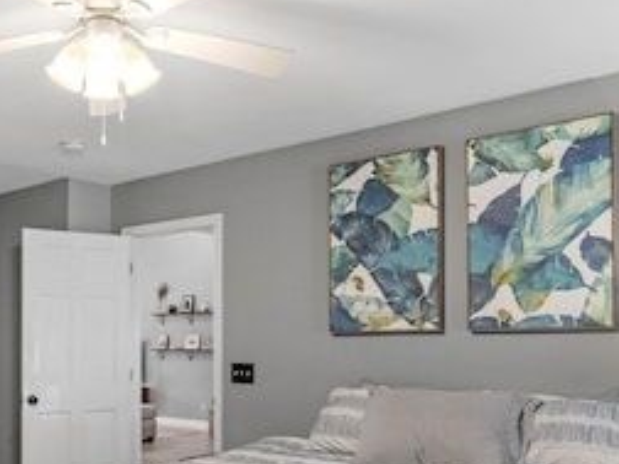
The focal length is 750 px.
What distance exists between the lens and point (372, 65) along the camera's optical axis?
3358 mm

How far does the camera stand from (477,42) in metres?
3.20

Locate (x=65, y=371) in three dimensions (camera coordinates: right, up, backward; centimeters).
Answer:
(-161, -92, -473)

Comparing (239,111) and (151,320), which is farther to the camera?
(151,320)

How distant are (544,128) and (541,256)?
1.90 feet

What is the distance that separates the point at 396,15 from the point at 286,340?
211 centimetres

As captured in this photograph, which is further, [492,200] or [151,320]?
[151,320]

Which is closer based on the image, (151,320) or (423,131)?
(423,131)

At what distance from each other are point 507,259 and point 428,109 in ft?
2.76

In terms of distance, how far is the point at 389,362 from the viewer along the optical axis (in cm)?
407

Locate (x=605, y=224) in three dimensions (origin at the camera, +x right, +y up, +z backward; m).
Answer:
(1.24, 0.01, -3.58)

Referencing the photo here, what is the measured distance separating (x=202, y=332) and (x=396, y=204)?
5967 mm

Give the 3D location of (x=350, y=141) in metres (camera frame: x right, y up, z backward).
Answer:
(0.19, 0.48, -4.35)

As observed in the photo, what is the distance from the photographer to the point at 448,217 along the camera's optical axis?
399 centimetres

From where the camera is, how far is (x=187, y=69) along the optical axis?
10.9 ft

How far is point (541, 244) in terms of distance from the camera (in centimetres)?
371

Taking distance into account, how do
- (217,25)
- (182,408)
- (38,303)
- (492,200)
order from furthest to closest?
(182,408) > (38,303) > (492,200) > (217,25)

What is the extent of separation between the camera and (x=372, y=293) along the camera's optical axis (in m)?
4.13

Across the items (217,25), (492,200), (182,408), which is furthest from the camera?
(182,408)

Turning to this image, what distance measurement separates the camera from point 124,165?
4.87 metres

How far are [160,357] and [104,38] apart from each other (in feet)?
27.0

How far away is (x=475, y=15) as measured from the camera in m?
2.95

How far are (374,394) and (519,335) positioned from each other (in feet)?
2.50
